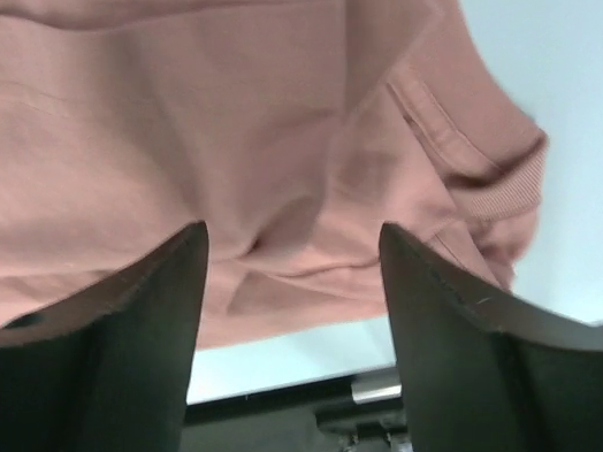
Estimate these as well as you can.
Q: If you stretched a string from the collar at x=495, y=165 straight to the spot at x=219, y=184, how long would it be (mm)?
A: 109 millimeters.
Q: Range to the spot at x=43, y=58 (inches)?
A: 6 inches.
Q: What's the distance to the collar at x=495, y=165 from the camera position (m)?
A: 0.18 meters.
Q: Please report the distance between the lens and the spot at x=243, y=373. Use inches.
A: 11 inches.
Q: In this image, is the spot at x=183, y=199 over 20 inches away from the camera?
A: No.
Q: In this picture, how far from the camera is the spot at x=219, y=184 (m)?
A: 0.17 meters.
